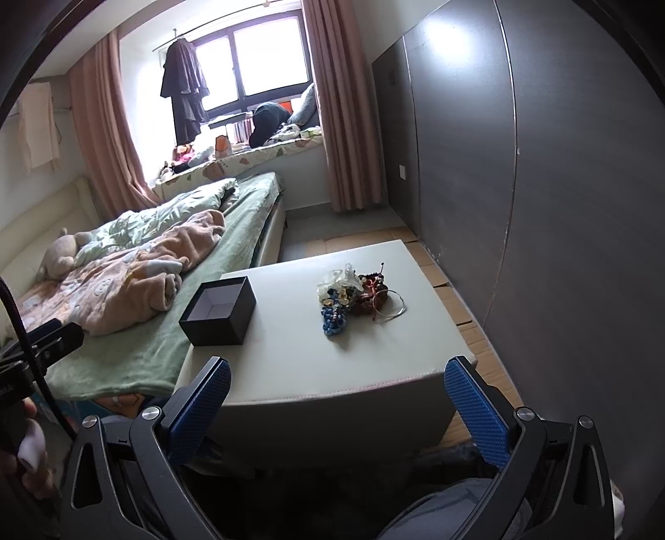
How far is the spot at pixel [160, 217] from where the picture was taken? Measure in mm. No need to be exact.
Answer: Approximately 976 mm.
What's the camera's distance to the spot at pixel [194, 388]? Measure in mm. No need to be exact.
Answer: That's 79 mm.
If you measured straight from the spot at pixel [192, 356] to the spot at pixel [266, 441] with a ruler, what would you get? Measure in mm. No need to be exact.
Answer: I'd say 192 mm.
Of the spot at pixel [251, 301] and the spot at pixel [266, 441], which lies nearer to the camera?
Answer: Looks like the spot at pixel [266, 441].
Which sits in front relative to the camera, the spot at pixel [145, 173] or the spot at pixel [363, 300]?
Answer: The closer one is the spot at pixel [363, 300].
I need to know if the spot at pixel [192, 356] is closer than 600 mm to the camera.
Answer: Yes.
